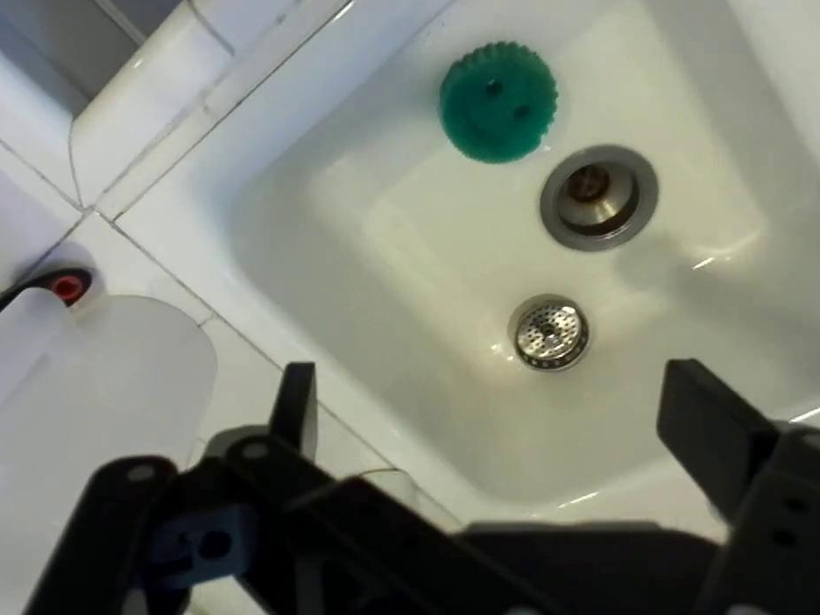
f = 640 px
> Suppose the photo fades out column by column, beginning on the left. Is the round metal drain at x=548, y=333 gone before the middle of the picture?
no
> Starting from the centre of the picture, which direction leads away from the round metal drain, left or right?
left
